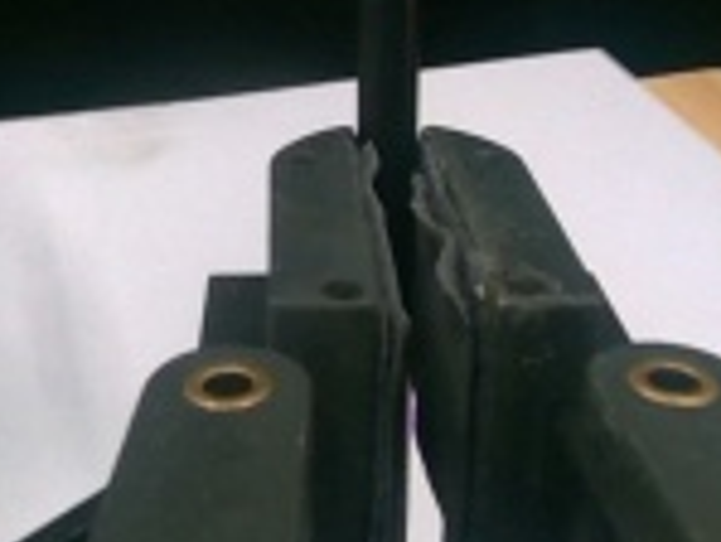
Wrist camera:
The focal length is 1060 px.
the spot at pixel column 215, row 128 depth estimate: 19.8 inches
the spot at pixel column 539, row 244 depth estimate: 3.3 inches
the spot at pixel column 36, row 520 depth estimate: 12.5 inches
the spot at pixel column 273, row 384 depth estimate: 2.7 inches
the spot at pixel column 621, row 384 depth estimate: 2.7 inches
